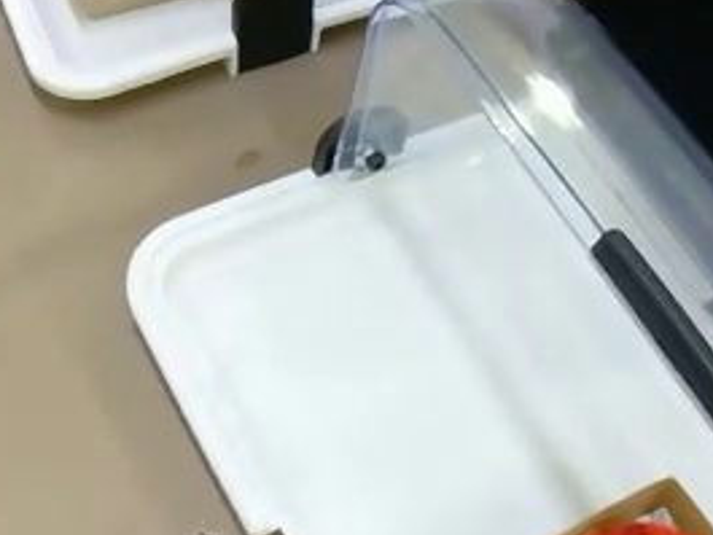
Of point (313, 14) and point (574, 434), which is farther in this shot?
point (313, 14)

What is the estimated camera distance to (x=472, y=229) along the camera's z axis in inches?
22.76

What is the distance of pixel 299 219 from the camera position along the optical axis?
560 mm

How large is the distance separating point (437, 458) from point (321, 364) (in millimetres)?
80

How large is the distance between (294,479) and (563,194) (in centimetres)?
20.9

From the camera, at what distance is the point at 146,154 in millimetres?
589

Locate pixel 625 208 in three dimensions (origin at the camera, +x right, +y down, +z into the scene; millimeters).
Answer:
(104, -23, 367)

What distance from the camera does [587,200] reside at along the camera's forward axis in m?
0.367

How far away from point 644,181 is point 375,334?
0.198m

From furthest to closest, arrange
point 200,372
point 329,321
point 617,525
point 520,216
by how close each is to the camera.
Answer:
point 520,216, point 329,321, point 200,372, point 617,525

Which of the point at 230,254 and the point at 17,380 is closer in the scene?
the point at 17,380

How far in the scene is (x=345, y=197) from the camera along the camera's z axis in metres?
0.571

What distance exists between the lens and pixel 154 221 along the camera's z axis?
0.564 m

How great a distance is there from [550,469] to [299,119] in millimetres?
269

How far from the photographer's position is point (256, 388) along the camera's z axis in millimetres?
509

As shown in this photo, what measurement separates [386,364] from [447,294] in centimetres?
5.9

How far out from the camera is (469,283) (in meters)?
0.558

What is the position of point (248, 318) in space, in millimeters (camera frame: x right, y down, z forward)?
(-59, 27, 529)

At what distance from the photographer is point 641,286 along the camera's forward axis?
0.337 m

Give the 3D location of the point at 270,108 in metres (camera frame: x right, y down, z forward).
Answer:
(-0.056, -0.101, 0.617)

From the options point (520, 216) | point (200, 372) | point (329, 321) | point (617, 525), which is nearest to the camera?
point (617, 525)

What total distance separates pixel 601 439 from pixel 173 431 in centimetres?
23.0

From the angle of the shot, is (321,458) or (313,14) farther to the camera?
(313,14)
